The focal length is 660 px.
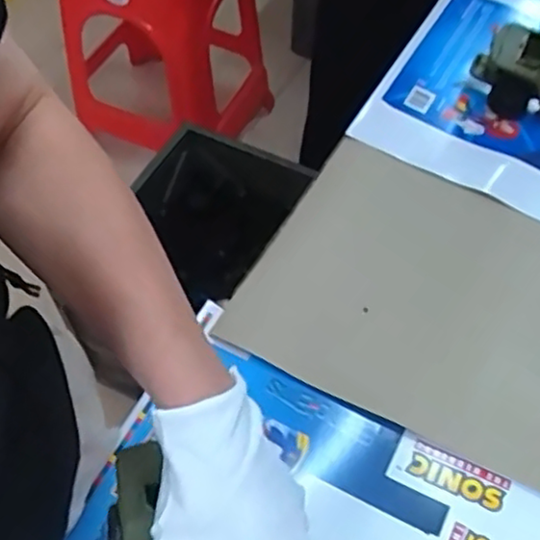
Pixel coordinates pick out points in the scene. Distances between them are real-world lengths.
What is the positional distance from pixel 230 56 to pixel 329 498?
1.35m

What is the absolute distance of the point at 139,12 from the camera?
50.91 inches

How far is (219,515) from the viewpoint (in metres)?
0.31

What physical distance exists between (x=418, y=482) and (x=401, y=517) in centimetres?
3.0

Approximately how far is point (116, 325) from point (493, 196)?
1.521 feet

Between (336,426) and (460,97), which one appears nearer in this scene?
(336,426)

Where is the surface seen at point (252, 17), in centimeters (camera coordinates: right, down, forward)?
(-3.8, -59.0, 158.7)

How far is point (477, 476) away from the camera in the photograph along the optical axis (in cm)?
50.0

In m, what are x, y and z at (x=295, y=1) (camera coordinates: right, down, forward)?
(0.068, -0.669, 1.684)

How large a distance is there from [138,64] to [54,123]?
1.48m

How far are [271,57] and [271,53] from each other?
11mm

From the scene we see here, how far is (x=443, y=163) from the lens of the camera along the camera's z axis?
2.299 ft

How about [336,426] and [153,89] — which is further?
[153,89]

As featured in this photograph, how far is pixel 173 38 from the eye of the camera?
1301mm

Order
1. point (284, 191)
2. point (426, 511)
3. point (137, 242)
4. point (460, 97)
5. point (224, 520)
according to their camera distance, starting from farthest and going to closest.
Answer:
point (284, 191) → point (460, 97) → point (426, 511) → point (137, 242) → point (224, 520)

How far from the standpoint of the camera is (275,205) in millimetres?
1229

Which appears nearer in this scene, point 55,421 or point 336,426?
point 55,421

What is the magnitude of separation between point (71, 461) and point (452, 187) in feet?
1.53

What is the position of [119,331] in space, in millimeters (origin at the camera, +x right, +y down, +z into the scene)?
(-77, 32, 341)

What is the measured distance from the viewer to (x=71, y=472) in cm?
39.7

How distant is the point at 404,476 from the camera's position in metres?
0.51

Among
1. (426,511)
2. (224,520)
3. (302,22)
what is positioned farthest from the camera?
(302,22)

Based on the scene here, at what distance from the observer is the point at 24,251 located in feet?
1.21
